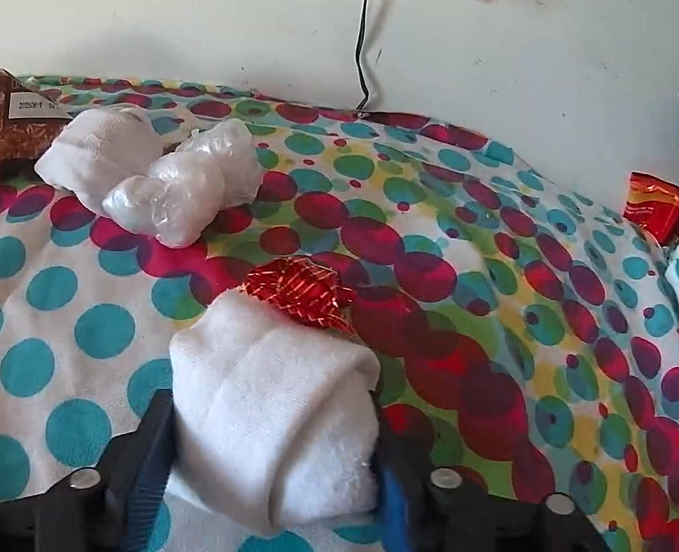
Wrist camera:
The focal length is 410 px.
ok so the spot at x=199, y=466 and the spot at x=70, y=271, which one is further away from the camera in this shot -> The spot at x=70, y=271 sits farther back.
What depth does the camera see the spot at x=1, y=352 at? Measure in inches. -> Looks like 4.4 inches.
depth of the spot at x=188, y=306
Measure in inches. -> Roughly 5.9 inches from the viewpoint.
From this vantage point, how far off is the spot at x=495, y=329? Measure in inches. -> 6.5 inches or so.
Straight-line distance, the spot at x=70, y=271 to the spot at x=188, y=306? Measure in inches. -> Estimated: 2.2 inches.
The spot at x=478, y=497 to the spot at x=1, y=352, how far? Measure in inches. -> Just about 6.4 inches.
How far does the spot at x=563, y=216 lie from the point of view of this shot? Measure in inches. -> Maybe 10.3 inches.
Where along the depth axis is the spot at x=478, y=497, counting from the camera? Measure in inches. -> That's 2.9 inches.
